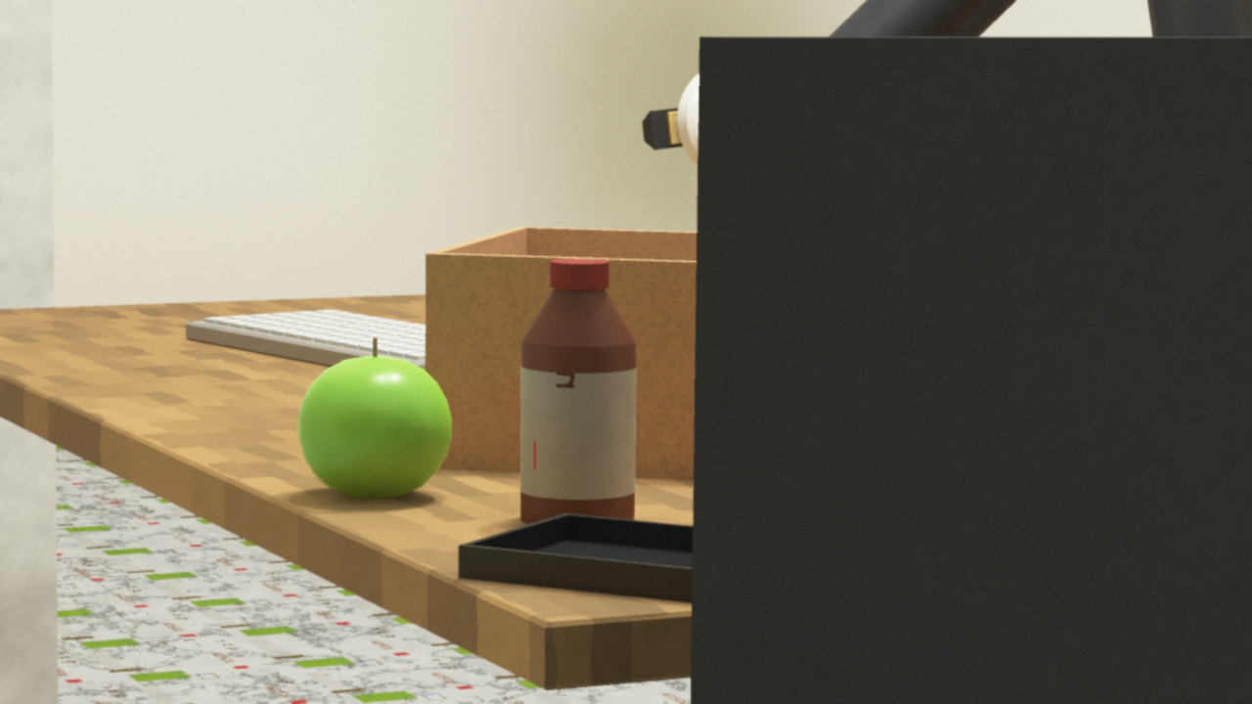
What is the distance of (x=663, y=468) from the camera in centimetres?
184.7

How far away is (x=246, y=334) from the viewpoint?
7.927ft

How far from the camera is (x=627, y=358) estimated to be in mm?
1686

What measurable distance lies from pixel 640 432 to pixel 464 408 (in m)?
0.101

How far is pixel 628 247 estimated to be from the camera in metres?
2.037

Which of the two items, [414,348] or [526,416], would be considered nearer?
[526,416]

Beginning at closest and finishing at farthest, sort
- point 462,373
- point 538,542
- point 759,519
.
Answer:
point 759,519, point 538,542, point 462,373

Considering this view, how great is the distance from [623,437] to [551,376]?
0.049 m

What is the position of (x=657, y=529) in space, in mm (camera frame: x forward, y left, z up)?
(1611, -15, -85)

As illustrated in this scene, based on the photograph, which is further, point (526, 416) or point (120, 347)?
point (120, 347)

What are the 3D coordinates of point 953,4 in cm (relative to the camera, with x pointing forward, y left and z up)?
(211.7, -20.6, 21.9)

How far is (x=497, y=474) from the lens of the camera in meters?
1.857

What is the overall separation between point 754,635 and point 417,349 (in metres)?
1.041

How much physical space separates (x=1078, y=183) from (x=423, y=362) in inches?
38.92

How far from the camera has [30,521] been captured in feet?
10.083

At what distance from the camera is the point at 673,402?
1.841 meters

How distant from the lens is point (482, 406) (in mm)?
1867
